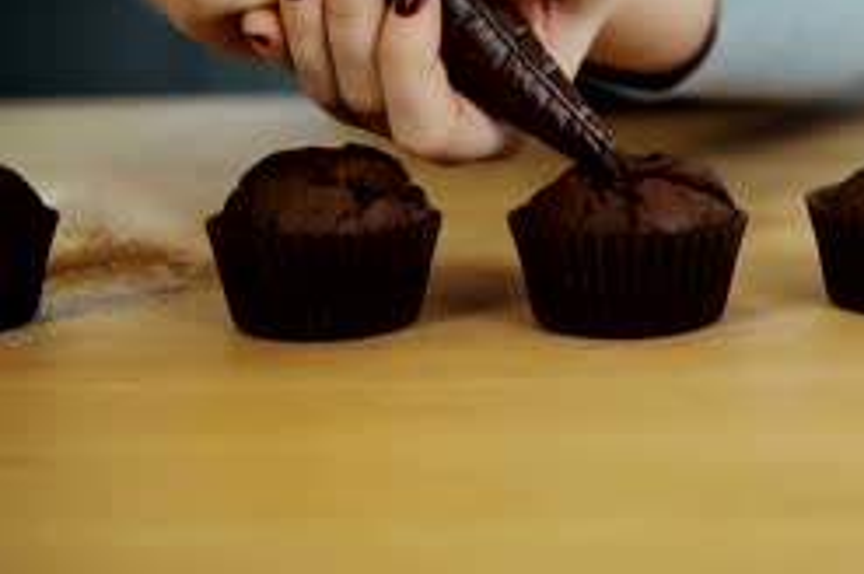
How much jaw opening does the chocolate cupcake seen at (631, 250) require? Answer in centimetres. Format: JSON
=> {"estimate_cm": 6.5}
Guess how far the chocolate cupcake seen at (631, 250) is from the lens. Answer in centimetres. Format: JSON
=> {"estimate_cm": 96.4}
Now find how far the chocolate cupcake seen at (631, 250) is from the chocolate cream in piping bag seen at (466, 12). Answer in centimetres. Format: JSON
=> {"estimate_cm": 10.0}
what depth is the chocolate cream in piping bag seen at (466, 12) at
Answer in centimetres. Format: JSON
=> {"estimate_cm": 101.3}
